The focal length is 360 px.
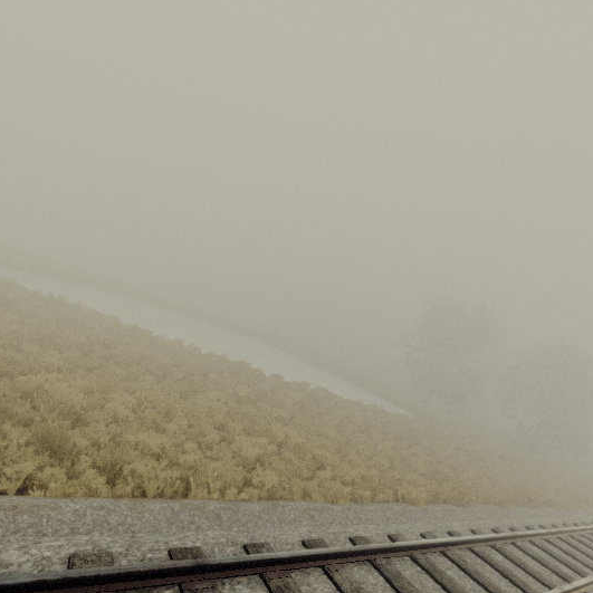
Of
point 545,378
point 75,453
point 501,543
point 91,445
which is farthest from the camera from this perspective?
point 545,378

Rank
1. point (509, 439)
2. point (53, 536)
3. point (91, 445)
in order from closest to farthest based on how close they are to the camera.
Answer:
point (53, 536)
point (91, 445)
point (509, 439)

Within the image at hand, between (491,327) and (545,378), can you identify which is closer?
(545,378)

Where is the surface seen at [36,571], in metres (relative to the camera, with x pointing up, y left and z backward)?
(-2.77, 2.60, -3.50)

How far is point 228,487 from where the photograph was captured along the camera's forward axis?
6948mm

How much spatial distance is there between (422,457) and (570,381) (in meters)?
32.9

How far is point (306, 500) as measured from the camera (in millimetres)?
7747

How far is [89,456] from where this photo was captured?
22.6 ft

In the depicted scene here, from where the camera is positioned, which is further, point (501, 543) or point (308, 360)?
point (308, 360)

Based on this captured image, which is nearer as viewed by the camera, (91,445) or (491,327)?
(91,445)

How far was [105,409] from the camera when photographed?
892 cm

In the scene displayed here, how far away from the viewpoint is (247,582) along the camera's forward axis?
4.26 metres

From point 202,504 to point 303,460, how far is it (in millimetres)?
4158

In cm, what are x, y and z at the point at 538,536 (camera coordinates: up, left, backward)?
(-682, -683, -937)

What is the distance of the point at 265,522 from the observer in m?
5.95
